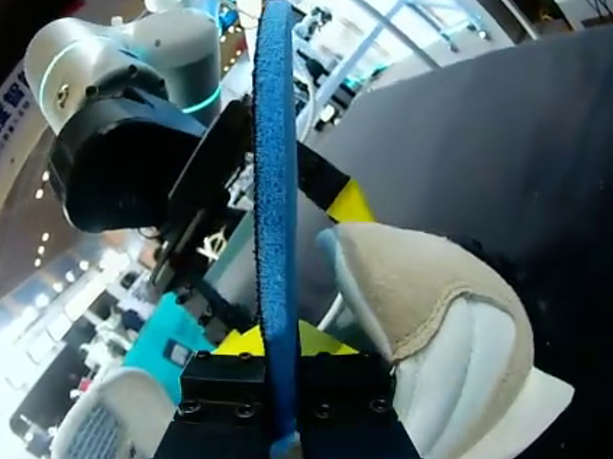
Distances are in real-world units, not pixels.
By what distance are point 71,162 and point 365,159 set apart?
453 mm

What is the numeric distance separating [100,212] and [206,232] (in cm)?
7.3

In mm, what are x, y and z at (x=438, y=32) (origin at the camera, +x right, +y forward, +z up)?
(1339, 2351, 1888)

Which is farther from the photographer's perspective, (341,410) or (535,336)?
(535,336)

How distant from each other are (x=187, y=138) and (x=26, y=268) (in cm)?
683.4

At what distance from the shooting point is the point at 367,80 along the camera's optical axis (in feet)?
12.601

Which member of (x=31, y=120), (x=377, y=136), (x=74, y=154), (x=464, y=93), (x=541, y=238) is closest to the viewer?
(x=74, y=154)

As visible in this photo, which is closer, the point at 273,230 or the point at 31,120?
the point at 273,230

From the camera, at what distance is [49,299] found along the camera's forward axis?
14.047 ft

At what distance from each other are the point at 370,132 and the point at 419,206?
12.64 inches

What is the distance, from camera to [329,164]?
0.467ft

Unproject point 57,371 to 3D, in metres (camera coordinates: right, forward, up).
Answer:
(-4.256, 3.601, -2.630)

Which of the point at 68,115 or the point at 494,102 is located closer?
the point at 68,115

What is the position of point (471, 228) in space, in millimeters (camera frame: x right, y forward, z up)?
(124, 207, -1)

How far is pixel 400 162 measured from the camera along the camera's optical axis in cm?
37.6

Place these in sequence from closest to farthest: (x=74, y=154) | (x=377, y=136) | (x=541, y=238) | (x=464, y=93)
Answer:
(x=74, y=154), (x=541, y=238), (x=464, y=93), (x=377, y=136)

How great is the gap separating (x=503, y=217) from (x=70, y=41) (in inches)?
14.39

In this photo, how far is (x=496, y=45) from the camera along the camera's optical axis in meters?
1.629

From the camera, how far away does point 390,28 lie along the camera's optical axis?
1189 mm

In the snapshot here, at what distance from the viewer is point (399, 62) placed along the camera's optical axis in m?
3.322

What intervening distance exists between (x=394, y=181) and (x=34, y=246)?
6.919m

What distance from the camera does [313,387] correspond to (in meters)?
0.076

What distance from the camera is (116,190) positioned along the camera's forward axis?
126 mm
